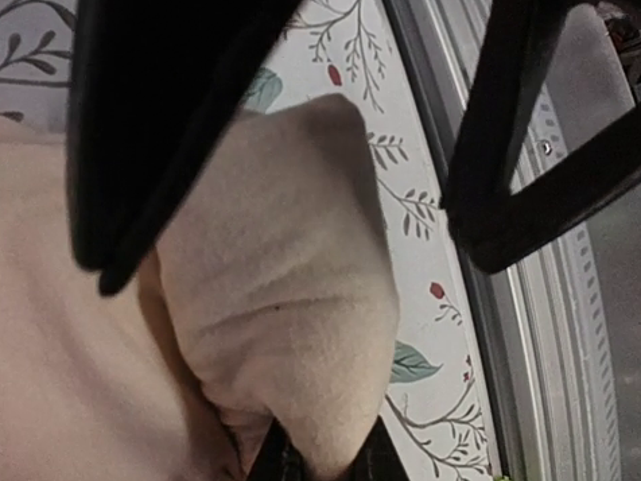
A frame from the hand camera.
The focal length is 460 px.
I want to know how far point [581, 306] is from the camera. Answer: It's roughly 25 centimeters from the lens.
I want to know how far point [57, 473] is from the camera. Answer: It's roughly 7 centimeters from the lens.
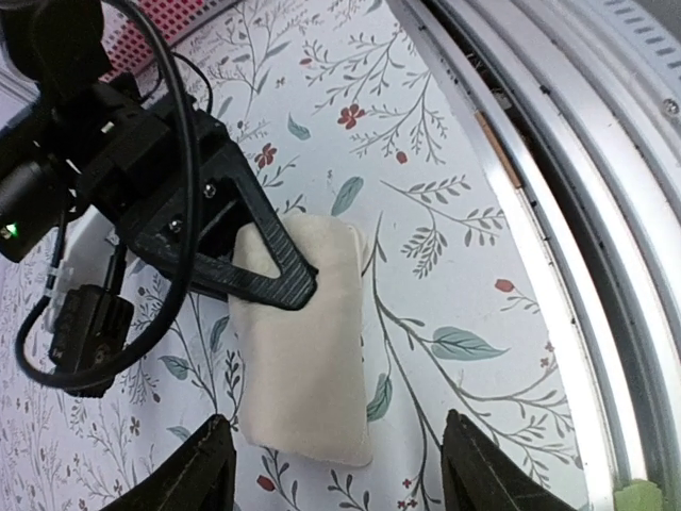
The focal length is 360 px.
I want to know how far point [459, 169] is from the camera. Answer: It's roughly 17 centimeters from the lens.
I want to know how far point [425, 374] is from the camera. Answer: It's roughly 15 centimeters from the lens.
